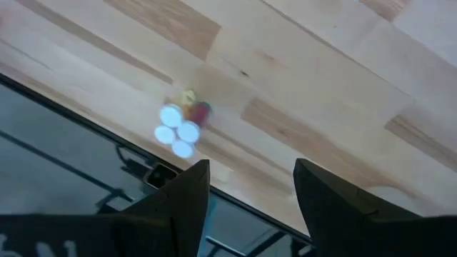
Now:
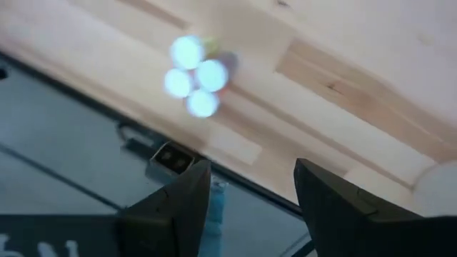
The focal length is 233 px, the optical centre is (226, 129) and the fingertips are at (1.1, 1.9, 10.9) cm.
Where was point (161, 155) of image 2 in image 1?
[152, 176]
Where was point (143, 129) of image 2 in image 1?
[138, 149]
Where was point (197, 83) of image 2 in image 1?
[179, 135]
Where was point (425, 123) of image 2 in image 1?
[351, 162]
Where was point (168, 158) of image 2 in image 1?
[158, 177]
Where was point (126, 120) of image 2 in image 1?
[122, 141]
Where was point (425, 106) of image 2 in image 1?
[350, 151]
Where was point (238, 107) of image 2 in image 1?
[213, 141]
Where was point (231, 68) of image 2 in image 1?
[207, 114]
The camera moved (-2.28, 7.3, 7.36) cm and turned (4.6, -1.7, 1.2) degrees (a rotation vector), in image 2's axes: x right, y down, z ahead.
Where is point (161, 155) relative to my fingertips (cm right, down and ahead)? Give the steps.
Same point in image 1: (152, 176)
Lens distortion: small
With the camera's turn undone = (152, 176) rotated by (-4.6, 1.7, -1.2) degrees = (159, 197)
Shift in y = 197 - 155 = 42 px
Pixels from centre = 197 - 129 = 68 px
Depth = (focal length * move down - pixels from centre * move ahead) / shift = (233 * 7.3 - 68 * 7.36) / 42 = (1700.9 - 500.48) / 42 = 1200.42 / 42 = 28.6 cm
Right of the camera = (x - centre x) * depth / focal length = (161 - 226) * 28.6 / 233 = -8.0 cm
Down from the camera = (y - centre y) * depth / focal length = (155 - 129) * 28.6 / 233 = 3.2 cm
Offset = (right, down, depth) - fingertips = (-8.0, 3.2, 28.6) - (1.1, 1.9, 10.9) = (-9.1, 1.3, 17.7) cm
Would closing now pinch that exact spot? no
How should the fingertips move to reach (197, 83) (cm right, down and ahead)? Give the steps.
Same point in image 1: (179, 135)
Lens distortion: small
With the camera's turn undone = (179, 135) rotated by (-4.6, 1.7, -1.2) degrees = (186, 155)
Shift in y = 155 - 83 = 72 px
Pixels from centre = 155 - 129 = 26 px
Depth = (focal length * move down - pixels from centre * move ahead) / shift = (233 * 7.3 - 26 * 7.36) / 72 = (1700.9 - 191.36) / 72 = 1509.54 / 72 = 21.0 cm
Right of the camera = (x - centre x) * depth / focal length = (197 - 226) * 21.0 / 233 = -2.6 cm
Down from the camera = (y - centre y) * depth / focal length = (83 - 129) * 21.0 / 233 = -4.1 cm
Offset = (right, down, depth) - fingertips = (-2.6, -4.1, 21.0) - (1.1, 1.9, 10.9) = (-3.7, -6.0, 10.1) cm
Would closing now pinch that exact spot? no
